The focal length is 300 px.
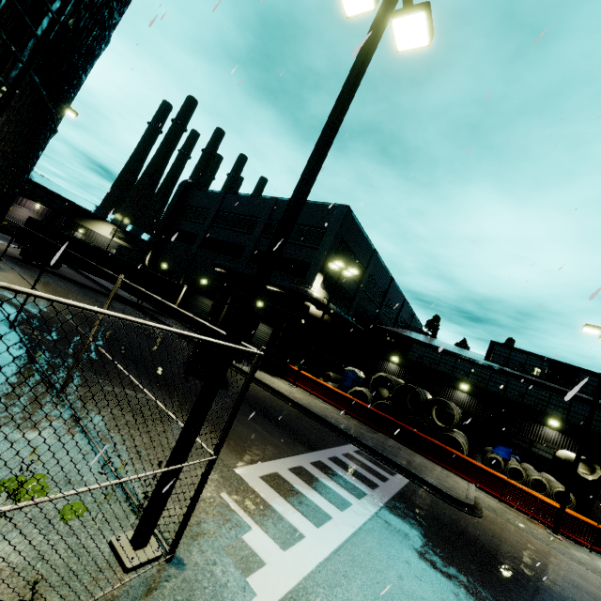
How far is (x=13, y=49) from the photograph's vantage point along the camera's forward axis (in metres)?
4.80

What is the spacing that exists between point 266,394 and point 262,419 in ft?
14.7

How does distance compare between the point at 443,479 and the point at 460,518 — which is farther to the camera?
the point at 443,479

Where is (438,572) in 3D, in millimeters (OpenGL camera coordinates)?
(3181, -6287, -6949)

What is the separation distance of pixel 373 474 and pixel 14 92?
14312 mm

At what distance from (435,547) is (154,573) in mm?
7534

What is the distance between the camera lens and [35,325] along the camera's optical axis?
11359 mm

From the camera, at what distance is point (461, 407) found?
81.2 feet

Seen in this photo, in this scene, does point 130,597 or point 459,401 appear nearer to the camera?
point 130,597

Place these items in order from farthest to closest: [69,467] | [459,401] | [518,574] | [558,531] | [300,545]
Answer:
[459,401] → [558,531] → [518,574] → [300,545] → [69,467]

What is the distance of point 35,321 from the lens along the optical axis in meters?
11.7

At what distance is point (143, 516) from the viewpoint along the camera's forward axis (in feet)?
13.3

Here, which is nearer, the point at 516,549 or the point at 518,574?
the point at 518,574

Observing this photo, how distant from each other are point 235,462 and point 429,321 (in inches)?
2068

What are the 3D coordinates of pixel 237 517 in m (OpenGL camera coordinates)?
(-1.20, -4.13, -5.71)

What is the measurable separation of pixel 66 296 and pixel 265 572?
21034mm

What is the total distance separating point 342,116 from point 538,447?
2738cm

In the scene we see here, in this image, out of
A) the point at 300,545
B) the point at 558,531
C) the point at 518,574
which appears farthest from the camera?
the point at 558,531

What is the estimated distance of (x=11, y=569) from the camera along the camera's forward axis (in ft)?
10.6

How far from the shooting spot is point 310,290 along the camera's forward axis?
23.0m

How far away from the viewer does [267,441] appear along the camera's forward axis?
1015 cm

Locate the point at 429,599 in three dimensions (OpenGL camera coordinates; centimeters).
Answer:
(253, -587, -589)

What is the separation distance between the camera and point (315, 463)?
10.1 metres
